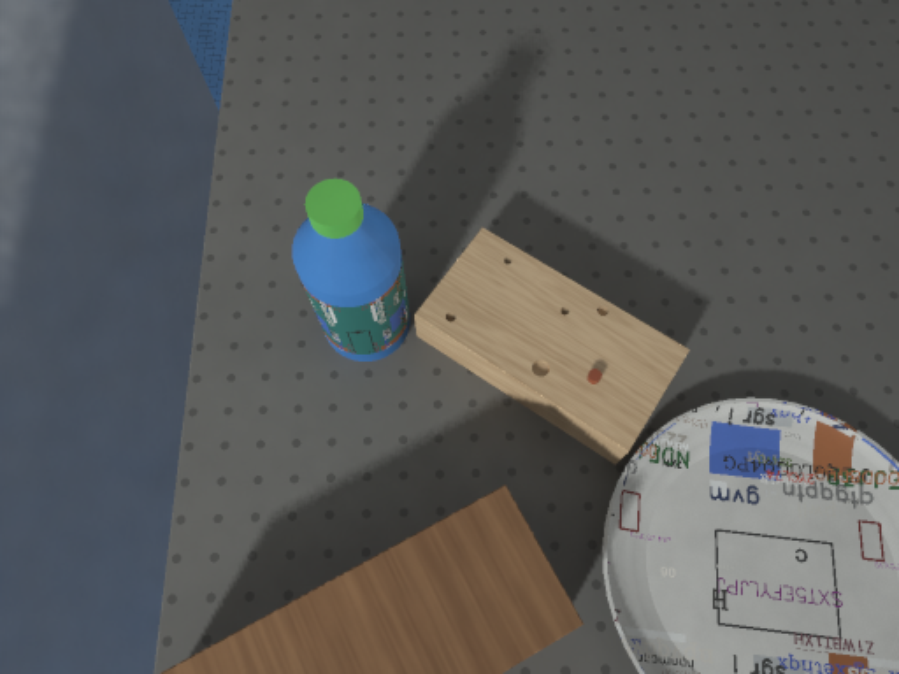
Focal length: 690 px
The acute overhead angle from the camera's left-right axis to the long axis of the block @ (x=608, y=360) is 35°.
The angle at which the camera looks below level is 68°.
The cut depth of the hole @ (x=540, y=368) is 0.5 centimeters.
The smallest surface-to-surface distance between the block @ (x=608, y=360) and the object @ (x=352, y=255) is 0.7 centimeters.
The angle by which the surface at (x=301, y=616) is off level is 0°.
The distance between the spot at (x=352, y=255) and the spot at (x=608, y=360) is 19.0 centimeters.
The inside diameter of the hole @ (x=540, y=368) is 1.2 centimeters.
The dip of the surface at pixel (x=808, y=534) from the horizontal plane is 0°.
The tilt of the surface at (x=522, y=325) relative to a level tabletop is 0°.
